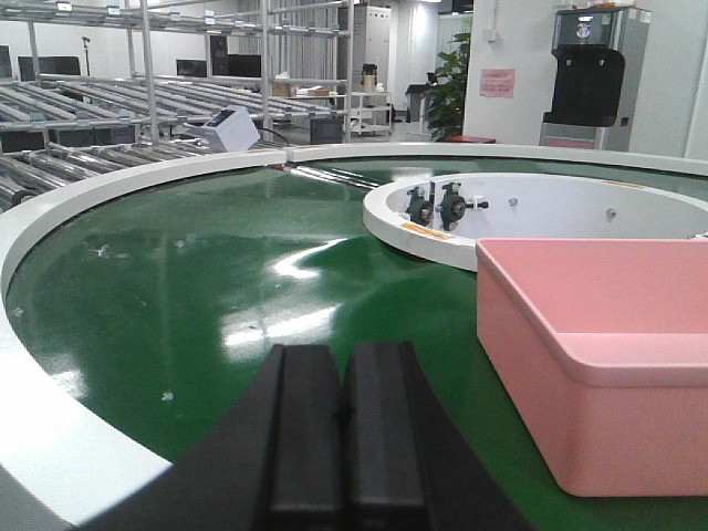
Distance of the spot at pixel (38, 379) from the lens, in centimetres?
38.1 cm
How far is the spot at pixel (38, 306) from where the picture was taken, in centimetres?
57.2 cm
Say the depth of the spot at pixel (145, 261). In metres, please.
0.708 m
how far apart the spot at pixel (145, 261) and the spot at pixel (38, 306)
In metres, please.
0.155 m
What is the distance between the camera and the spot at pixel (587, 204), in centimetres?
110.9 cm
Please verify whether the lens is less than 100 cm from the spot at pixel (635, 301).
Yes
